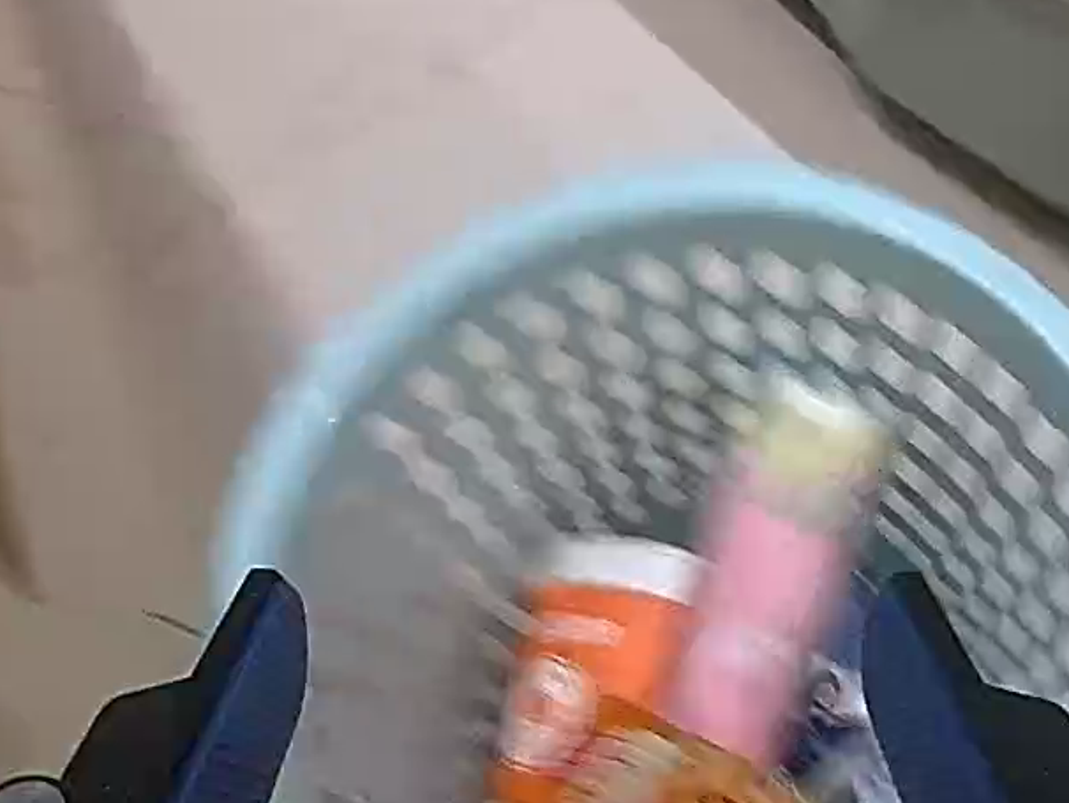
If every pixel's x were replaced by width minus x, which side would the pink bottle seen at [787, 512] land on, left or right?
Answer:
left
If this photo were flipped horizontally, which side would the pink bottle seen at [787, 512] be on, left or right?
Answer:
left
